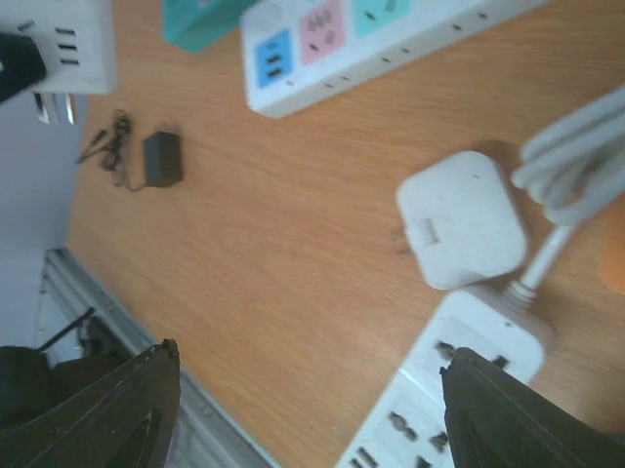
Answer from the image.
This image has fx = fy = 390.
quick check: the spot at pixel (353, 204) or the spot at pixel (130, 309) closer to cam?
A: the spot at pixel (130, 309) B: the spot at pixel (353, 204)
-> B
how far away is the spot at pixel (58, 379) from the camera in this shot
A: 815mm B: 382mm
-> B
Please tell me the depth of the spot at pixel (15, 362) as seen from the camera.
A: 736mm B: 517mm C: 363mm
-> C
